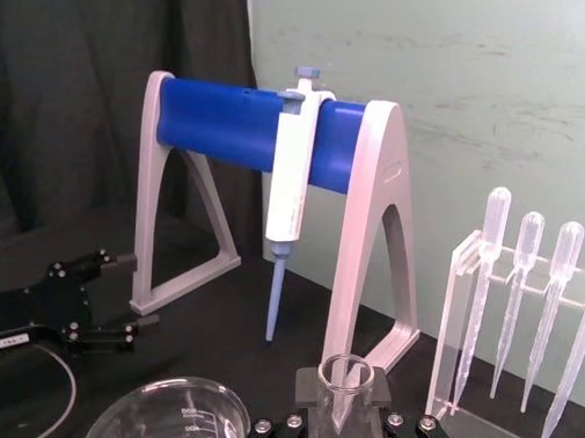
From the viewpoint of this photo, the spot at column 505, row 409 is 16.6 in away.
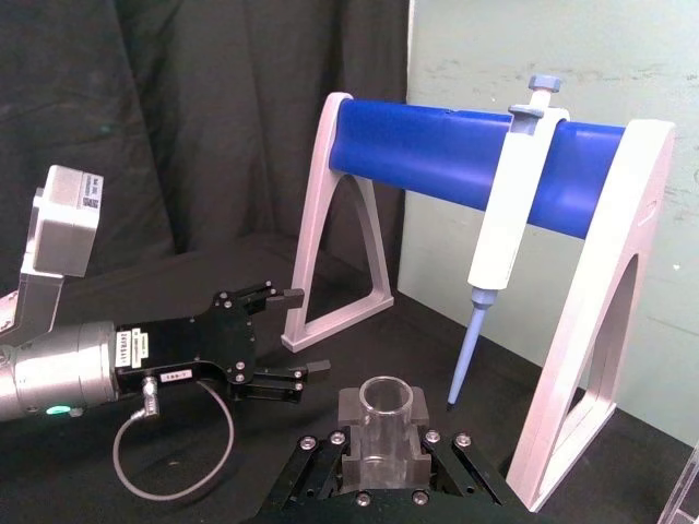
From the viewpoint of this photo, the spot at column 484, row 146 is 12.4 in away.
